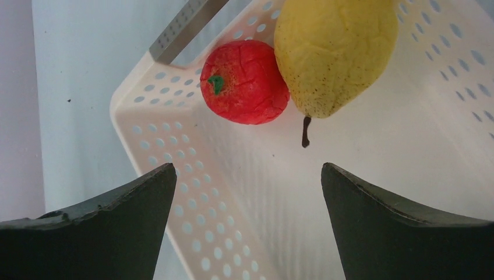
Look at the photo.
Operator: To turn away from the white basket seen at column 409, row 137, should the wrist camera pan left or right?
Robot: Left.
Operator: In an upside-down mirrored copy of this picture, flipped only top to bottom, which half holds the part of the white basket seen at column 409, row 137: left or right?
Robot: Right.
Operator: Where would the yellow fruit seen at column 337, row 34 land, bottom or top, once the image is given a quarter-turn counterclockwise?
Robot: Top.
Operator: In the camera's view, would moving the gripper a little to the right bring it sideways nearer to the yellow fruit seen at column 337, row 34?
Robot: Yes.
